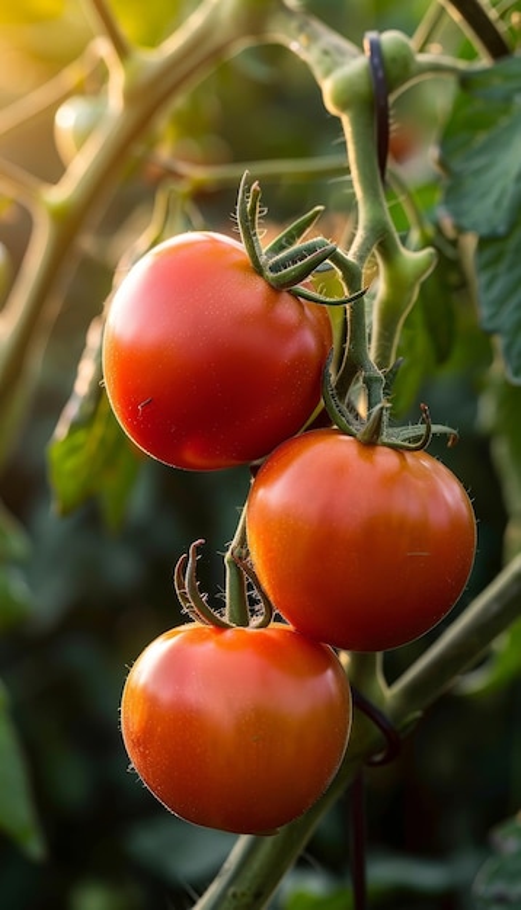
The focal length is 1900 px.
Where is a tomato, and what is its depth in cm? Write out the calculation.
Pixel: (211, 356)
Opposite edges: (150, 252), (267, 452)
Apparent size = sqrt((267 - 150)^2 + (452 - 252)^2) = 232 px
Real size: about 6.5 cm
Depth = focal length * real size / apparent size = 1900 * 6.5 / 232 = 53.2 cm
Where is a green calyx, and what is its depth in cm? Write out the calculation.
Pixel: (380, 419)
Opposite edges: (323, 397), (454, 444)
Apparent size = sqrt((454 - 323)^2 + (444 - 397)^2) = 139 px
Real size: about 3.9 cm
Depth = focal length * real size / apparent size = 1900 * 3.9 / 139 = 53.3 cm
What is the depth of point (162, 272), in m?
0.54
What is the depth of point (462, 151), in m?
0.72
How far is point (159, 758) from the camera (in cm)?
53.4
